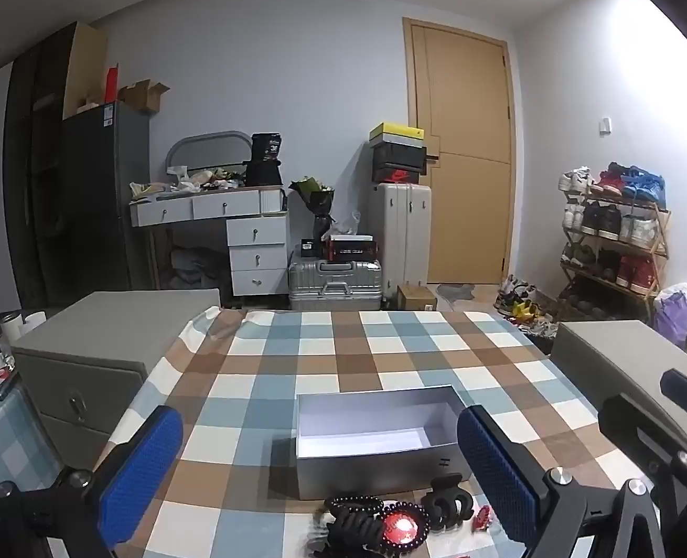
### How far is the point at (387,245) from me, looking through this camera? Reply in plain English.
The point at (387,245) is at a depth of 1.80 meters.

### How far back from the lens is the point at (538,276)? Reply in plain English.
The depth of the point at (538,276) is 2.14 meters.

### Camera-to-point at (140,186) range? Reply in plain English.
The distance from the camera to the point at (140,186) comes out to 1.72 meters.

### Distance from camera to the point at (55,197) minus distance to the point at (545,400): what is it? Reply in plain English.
The camera's distance to the point at (55,197) is greater than its distance to the point at (545,400) by 1.14 meters.

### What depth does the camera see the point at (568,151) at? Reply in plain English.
The range from the camera to the point at (568,151) is 1.68 meters.

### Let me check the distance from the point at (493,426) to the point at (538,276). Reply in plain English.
The distance from the point at (493,426) to the point at (538,276) is 2.50 meters.

